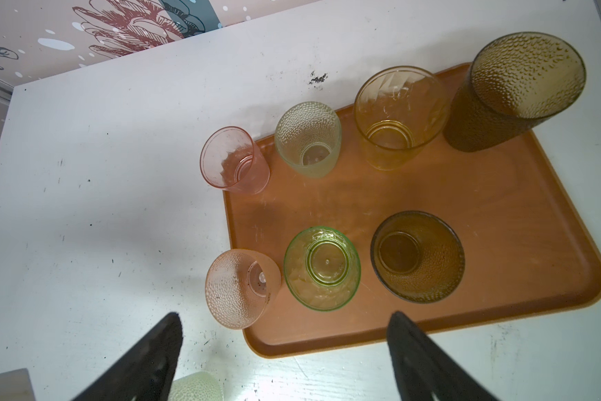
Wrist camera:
The along-axis distance from the fingertips to the tall brown tumbler seen at x=524, y=81 works out to 0.178m.
In the gripper's forward direction, the gap from the tips to the tall amber dimpled tumbler seen at x=409, y=87 measures 0.195m.
The along-axis distance from the fingertips to the orange-brown tray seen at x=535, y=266 works out to 0.116m.
Before approaching the tall amber dimpled tumbler seen at x=409, y=87, the arm must first move 0.130m to the right and 0.069m up.
